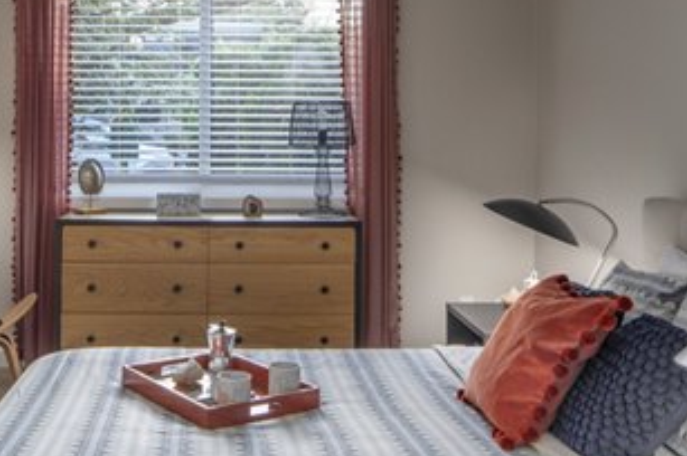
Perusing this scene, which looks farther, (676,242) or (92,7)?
(92,7)

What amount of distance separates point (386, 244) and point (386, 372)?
2180 mm

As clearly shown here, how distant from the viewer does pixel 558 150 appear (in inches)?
202

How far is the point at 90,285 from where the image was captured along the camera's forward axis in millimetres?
4764

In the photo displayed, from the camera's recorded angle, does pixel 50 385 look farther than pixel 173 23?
No

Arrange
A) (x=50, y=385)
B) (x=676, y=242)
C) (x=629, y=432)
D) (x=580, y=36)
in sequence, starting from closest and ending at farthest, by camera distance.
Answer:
(x=629, y=432)
(x=50, y=385)
(x=676, y=242)
(x=580, y=36)

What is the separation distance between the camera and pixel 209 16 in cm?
532

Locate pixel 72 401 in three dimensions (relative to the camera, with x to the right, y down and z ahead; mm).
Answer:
(-722, 463, 2610)

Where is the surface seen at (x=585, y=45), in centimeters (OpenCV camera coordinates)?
(108, -82, 476)

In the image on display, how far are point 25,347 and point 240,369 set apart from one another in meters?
2.55

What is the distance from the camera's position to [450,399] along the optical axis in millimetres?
2791

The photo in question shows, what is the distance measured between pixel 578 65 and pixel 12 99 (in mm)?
2816

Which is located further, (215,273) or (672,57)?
(215,273)

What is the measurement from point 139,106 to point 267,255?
1147 mm

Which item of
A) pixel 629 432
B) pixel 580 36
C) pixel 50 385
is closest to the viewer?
pixel 629 432

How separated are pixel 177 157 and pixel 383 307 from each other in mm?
1355

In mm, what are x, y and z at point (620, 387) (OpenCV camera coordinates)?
(587, 343, 2218)

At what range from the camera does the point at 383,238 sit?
207 inches

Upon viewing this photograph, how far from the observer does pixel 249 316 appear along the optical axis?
16.0 feet

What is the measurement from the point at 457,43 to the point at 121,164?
187 centimetres

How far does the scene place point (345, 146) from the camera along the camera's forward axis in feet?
17.2

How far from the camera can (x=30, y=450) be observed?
7.02 ft

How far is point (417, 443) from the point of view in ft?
7.64
